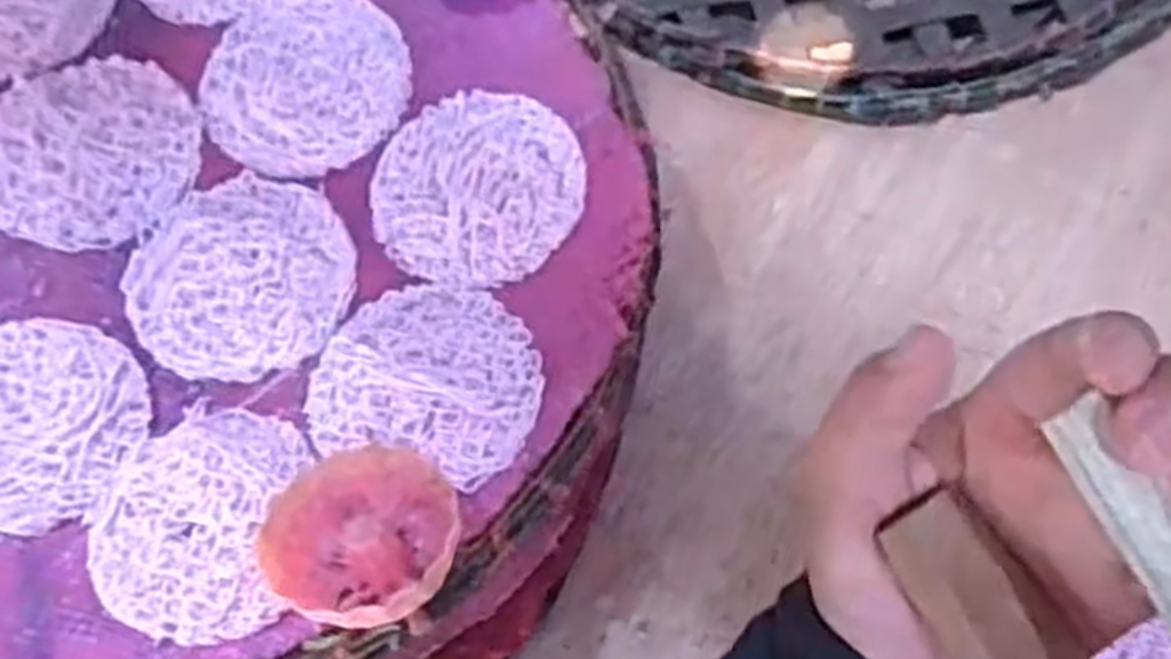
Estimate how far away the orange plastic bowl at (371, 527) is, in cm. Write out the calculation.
Edges: (257, 538), (461, 538)
True span ≈ 6.5 cm
Span in pixels = 461 - 257 = 204 px
Focal length ≈ 1130 px
Distance = focal length × true span / span in pixels = 1130 × 6.5 / 204 = 36.0 cm
